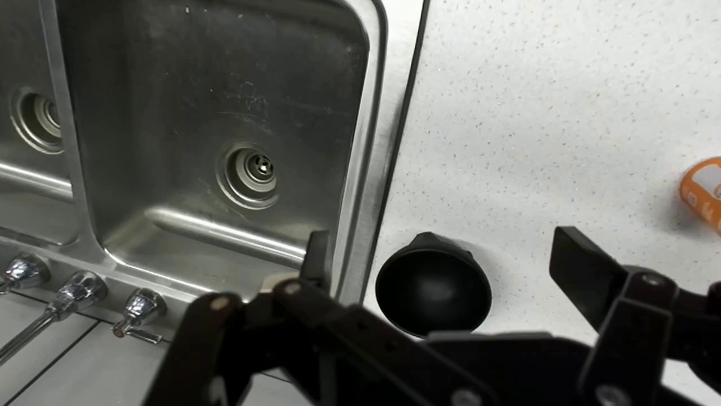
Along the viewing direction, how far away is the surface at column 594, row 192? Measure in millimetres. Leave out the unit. 423
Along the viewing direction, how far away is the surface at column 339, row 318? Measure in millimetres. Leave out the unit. 95
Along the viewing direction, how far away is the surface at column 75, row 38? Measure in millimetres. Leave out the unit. 474
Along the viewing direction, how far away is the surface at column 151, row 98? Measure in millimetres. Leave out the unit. 606
